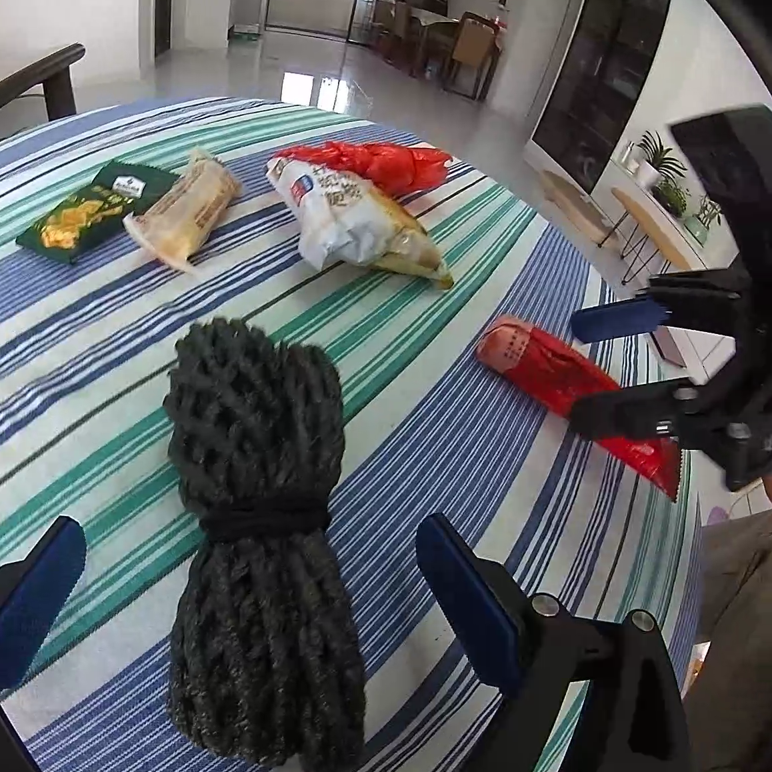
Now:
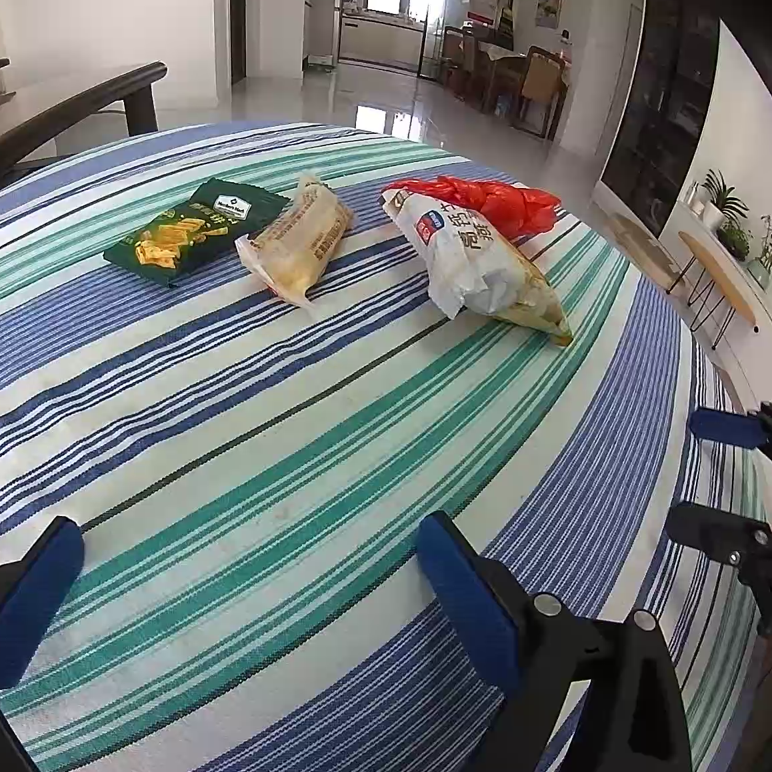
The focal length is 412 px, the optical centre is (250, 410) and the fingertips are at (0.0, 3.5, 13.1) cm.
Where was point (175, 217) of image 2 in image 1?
[76, 200]
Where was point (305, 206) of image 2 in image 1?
[191, 180]
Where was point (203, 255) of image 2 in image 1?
[101, 233]
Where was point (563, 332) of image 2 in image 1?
[443, 276]
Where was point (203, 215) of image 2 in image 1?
[102, 197]
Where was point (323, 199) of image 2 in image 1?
[210, 173]
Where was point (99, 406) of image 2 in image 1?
[15, 373]
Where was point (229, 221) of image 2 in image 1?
[125, 200]
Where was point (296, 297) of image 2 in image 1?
[180, 264]
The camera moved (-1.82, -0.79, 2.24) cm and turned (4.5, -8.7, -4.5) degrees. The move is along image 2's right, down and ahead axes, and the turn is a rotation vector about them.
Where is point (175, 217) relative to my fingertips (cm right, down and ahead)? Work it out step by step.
Same point in image 1: (76, 200)
Lens distortion: too large to triangulate
Depth by eye: about 18.5 cm
Right of the camera: about -3.7 cm
Down from the camera: about -9.6 cm
Offset = (right, down, depth) - fingertips = (-3.7, -9.6, 18.5) - (0.0, 3.5, 13.1) = (-3.7, -13.1, 5.4) cm
Between the fingers? no
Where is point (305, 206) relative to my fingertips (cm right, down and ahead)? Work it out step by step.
Same point in image 1: (191, 180)
Lens distortion: too large to triangulate
Depth by eye: about 17.6 cm
Right of the camera: about 2.6 cm
Down from the camera: about -9.7 cm
Offset = (right, down, depth) - fingertips = (2.6, -9.7, 17.6) - (0.0, 3.5, 13.1) = (2.6, -13.2, 4.5) cm
Between the fingers? no
